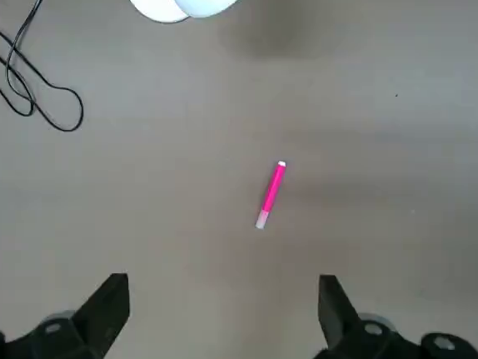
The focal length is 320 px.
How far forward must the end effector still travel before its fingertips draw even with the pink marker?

Something like 43.9 centimeters.

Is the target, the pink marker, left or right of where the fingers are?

The answer is right.

